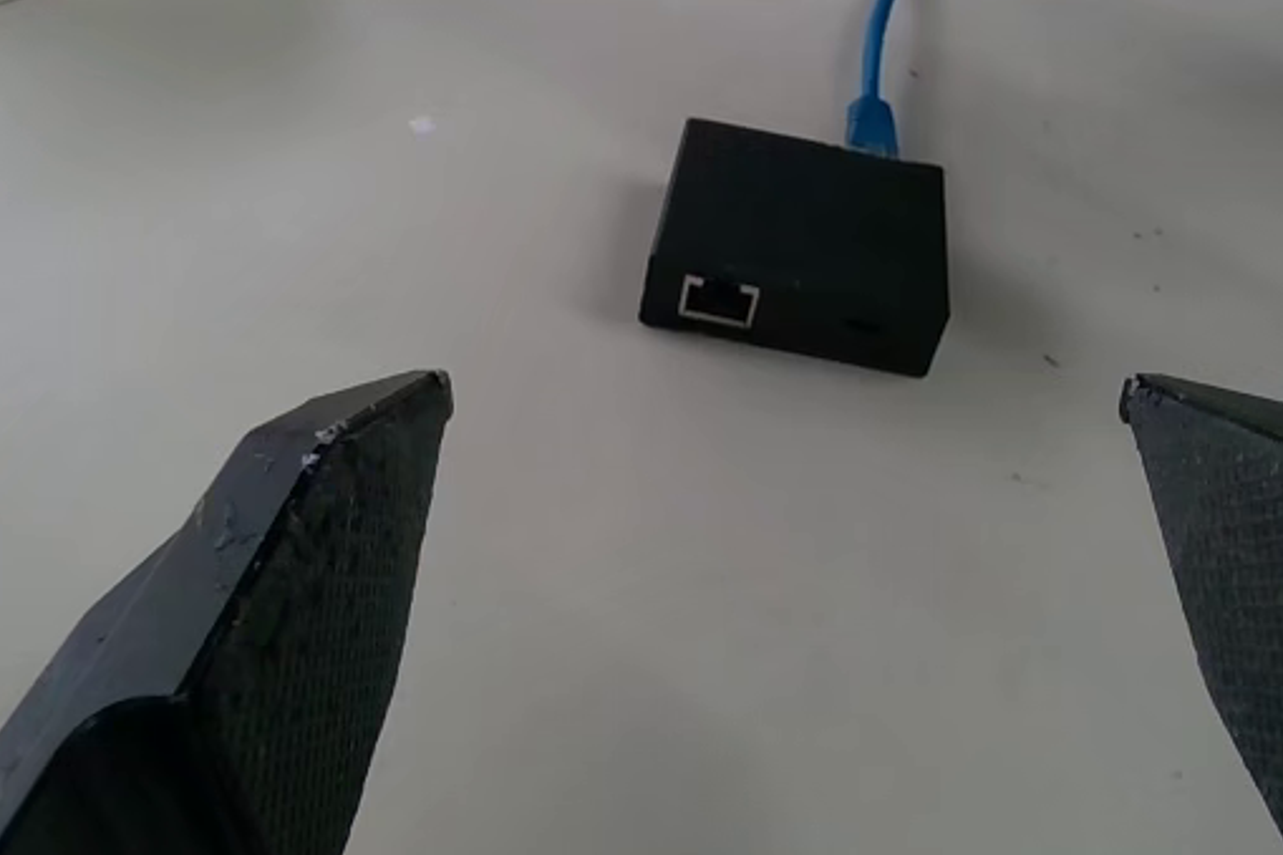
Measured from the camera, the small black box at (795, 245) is 0.180 m away.
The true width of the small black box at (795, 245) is 0.052 m.
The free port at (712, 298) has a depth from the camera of 0.180 m.
